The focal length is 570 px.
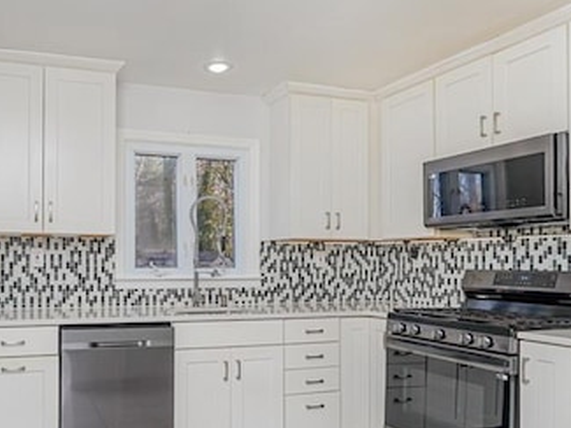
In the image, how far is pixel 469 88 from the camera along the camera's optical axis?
3.53 metres

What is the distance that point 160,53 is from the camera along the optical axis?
329 centimetres

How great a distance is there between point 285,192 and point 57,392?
78.6 inches

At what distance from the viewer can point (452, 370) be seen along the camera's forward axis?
305 cm

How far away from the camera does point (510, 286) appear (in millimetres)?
3496

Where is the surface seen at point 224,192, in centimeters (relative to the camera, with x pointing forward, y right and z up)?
(418, -46, 16)

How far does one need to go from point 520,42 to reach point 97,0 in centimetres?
213

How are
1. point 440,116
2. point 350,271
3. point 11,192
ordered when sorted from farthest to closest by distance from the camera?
1. point 350,271
2. point 440,116
3. point 11,192

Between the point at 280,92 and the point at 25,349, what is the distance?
93.9 inches

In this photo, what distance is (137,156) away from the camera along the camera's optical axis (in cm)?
388

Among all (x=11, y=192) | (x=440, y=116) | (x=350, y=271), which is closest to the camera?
(x=11, y=192)

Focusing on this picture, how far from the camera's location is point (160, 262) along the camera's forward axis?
389 centimetres

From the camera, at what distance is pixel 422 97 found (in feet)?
12.7

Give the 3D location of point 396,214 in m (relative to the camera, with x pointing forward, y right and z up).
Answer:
(4.06, 0.71, -0.01)

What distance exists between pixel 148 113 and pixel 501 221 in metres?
2.25

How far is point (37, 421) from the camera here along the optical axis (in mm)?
2791

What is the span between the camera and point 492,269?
3700 mm

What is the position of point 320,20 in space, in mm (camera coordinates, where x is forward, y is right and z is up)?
(3000, 153, 962)

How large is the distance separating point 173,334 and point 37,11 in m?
1.82

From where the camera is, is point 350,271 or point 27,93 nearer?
point 27,93

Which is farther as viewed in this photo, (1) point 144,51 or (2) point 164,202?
(2) point 164,202

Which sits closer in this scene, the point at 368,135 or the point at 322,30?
the point at 322,30

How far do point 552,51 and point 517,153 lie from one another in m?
0.50
